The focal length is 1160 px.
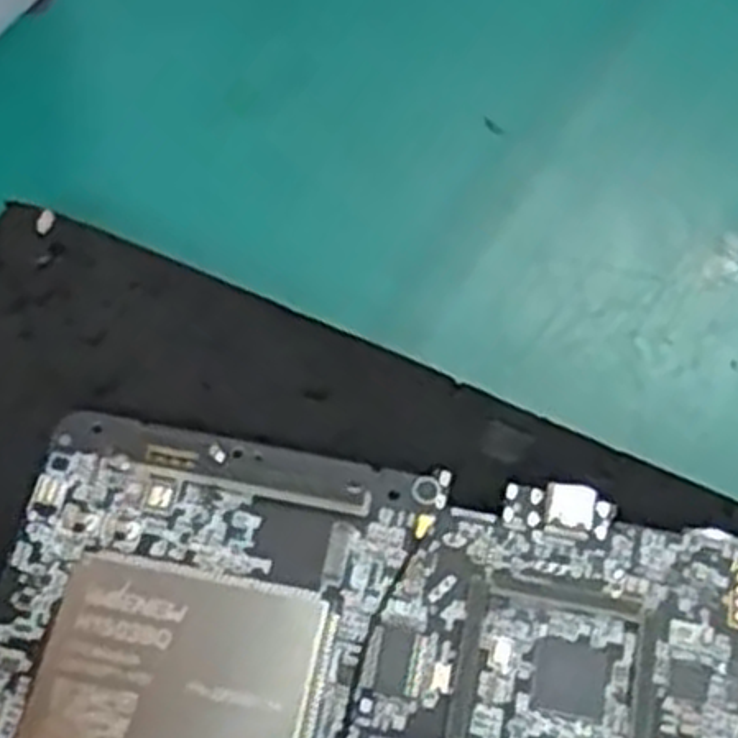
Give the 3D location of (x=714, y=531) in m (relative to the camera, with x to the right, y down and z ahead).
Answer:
(0.056, 0.026, 0.190)

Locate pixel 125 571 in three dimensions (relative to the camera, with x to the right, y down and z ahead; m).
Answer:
(-0.038, 0.031, 0.189)

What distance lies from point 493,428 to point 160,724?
0.237ft

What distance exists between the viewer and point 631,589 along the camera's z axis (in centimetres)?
18.8

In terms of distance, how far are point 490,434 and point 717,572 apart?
1.74 inches

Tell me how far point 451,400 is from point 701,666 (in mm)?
60

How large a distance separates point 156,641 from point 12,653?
0.023m

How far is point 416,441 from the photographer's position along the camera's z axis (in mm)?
202

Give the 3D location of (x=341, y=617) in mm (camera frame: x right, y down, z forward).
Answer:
(-4, 38, 187)

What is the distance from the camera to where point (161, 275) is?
0.713ft

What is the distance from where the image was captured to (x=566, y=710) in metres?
0.181

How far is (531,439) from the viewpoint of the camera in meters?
0.207

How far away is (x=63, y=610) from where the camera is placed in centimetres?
18.6

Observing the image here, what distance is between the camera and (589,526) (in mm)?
191

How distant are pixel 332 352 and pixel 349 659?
0.055 meters

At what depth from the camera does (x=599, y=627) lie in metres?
0.185

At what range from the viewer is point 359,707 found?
18.2 centimetres
